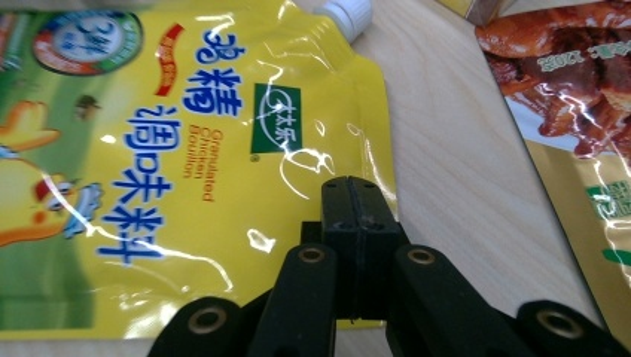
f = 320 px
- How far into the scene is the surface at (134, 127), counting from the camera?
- 12.2 cm.
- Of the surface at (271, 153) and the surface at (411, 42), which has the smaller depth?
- The surface at (271, 153).
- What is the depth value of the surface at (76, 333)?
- 10.6 cm.
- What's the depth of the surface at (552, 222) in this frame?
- 12.3 cm.
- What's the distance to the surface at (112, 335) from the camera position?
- 10.5 cm.
